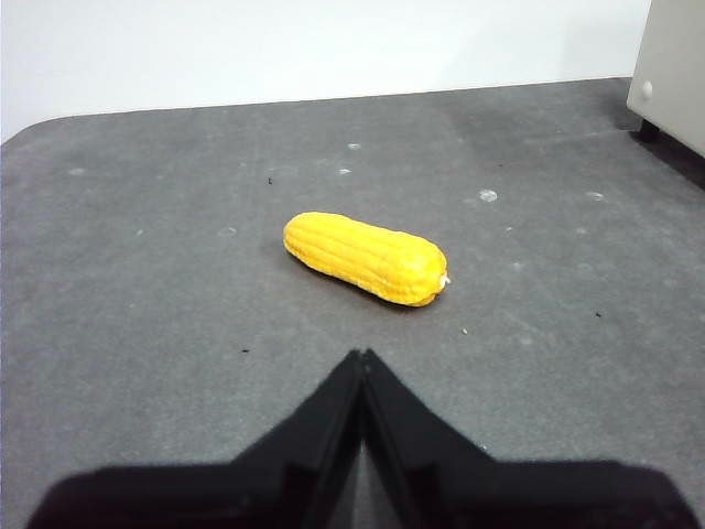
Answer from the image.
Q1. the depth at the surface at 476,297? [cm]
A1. The camera is 33.3 centimetres from the surface at 476,297.

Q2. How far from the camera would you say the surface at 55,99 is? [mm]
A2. That's 693 millimetres.

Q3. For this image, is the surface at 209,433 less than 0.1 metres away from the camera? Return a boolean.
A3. False

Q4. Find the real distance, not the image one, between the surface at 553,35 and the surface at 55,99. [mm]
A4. About 698 millimetres, straight-line.

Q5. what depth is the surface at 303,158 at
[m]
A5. About 0.545 metres from the camera.

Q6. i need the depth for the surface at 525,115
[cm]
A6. I'd say 62.5 centimetres.

